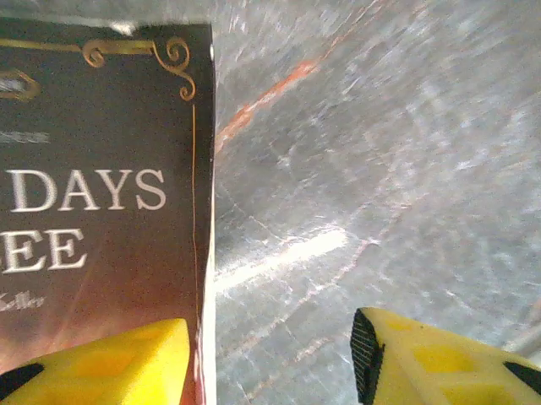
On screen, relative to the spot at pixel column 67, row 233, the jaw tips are lower.
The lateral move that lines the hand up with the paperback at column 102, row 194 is 2.1 inches to the left.
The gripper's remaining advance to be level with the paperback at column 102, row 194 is 1.1 inches.
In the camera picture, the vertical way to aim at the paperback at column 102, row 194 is up.
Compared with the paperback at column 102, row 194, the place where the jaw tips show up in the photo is lower.
